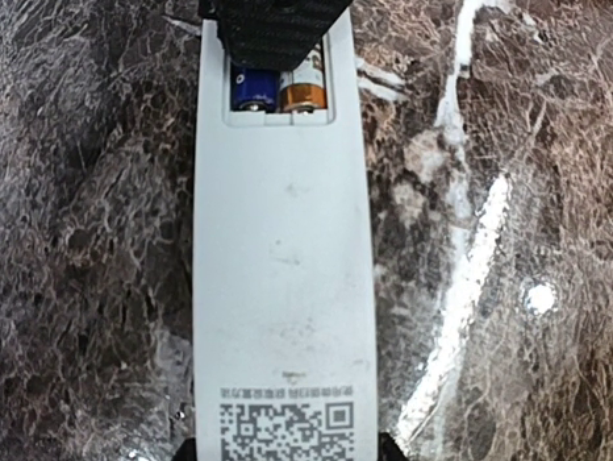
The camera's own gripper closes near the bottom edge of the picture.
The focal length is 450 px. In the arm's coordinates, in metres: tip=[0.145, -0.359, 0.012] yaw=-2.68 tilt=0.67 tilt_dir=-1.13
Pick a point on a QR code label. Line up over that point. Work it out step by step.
QR code label: pixel (287, 453)
Spot straight below the gripper: (289, 456)
Error right in the picture ≈ 0.000 m
Error up in the picture ≈ 0.006 m
Picture right, in the arm's axes = (cos(yaw), sin(yaw)) = (cos(-2.68), sin(-2.68)) = (-0.895, -0.445)
Picture up, in the arm's axes = (-sin(yaw), cos(yaw)) = (0.445, -0.895)
Move = error right * picture right + error up * picture up = 0.000 * (-0.895, -0.445) + 0.006 * (0.445, -0.895) = (0.003, -0.005) m
Target = tip + move = (0.145, -0.359) + (0.003, -0.005) = (0.148, -0.364) m
Distance to move = sqrt(0.003^2 + (-0.005)^2) = 0.006 m
Lined up before moving (within 0.02 m)? 0.006 < 0.02, so yes
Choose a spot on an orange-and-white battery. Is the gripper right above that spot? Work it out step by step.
Orange-and-white battery: pixel (303, 84)
Spot straight below the gripper: (289, 456)
Error right in the picture ≈ 0.004 m
Error up in the picture ≈ 0.081 m
Picture right, in the arm's axes = (cos(yaw), sin(yaw)) = (cos(-2.68), sin(-2.68)) = (-0.895, -0.445)
Picture up, in the arm's axes = (-sin(yaw), cos(yaw)) = (0.445, -0.895)
Move = error right * picture right + error up * picture up = 0.004 * (-0.895, -0.445) + 0.081 * (0.445, -0.895) = (0.032, -0.074) m
Target = tip + move = (0.145, -0.359) + (0.032, -0.074) = (0.177, -0.433) m
Distance to move = sqrt(0.032^2 + (-0.074)^2) = 0.081 m
Lined up (within 0.02 m)? 0.081 >= 0.02, so no
